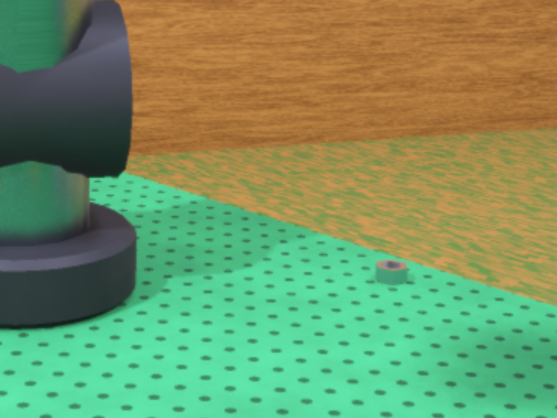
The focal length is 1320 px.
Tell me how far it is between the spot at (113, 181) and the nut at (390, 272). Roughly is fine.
0.25 m

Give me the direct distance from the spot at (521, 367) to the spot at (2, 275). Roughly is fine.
0.24 m

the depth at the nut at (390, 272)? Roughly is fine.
0.71 m

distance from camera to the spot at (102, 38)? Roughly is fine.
0.62 m

